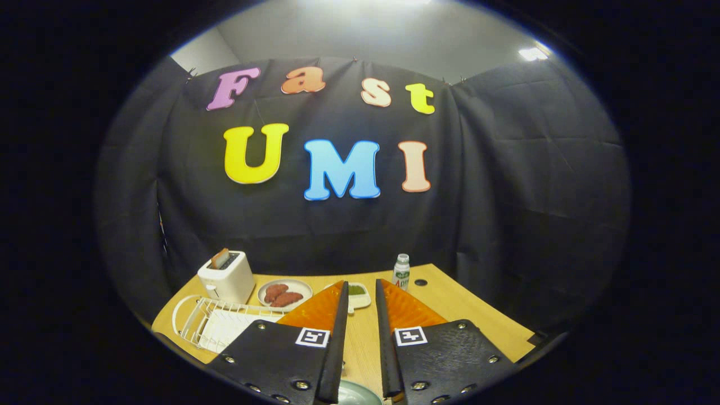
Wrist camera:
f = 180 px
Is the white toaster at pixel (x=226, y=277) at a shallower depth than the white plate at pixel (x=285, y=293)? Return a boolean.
true
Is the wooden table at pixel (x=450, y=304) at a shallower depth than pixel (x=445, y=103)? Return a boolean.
true
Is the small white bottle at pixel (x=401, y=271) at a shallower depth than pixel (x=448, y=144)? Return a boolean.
true
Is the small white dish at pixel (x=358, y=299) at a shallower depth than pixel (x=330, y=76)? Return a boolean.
true
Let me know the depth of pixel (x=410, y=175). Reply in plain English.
Pixel (x=410, y=175) has a depth from the camera of 0.911 meters.
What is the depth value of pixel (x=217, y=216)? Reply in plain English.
Pixel (x=217, y=216) sits 0.641 meters from the camera.
